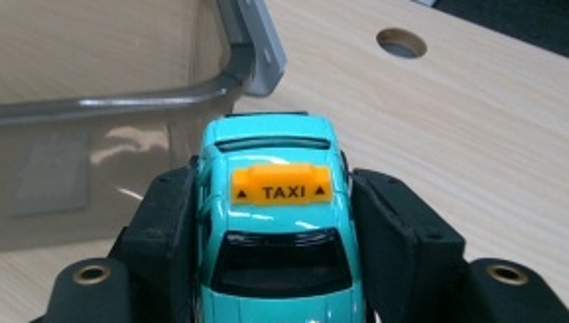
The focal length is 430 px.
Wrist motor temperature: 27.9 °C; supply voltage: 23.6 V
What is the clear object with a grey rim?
Container

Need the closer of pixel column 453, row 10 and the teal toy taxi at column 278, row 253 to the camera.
The teal toy taxi at column 278, row 253

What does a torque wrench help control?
How tightly a bolt is fastened

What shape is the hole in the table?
Round

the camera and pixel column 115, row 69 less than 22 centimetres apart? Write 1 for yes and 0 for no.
0

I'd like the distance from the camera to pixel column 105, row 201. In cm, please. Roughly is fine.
~22 centimetres

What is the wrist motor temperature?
The wrist motor temperature is 27.9 °C.

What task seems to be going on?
The gripper is grasping a toy taxi.

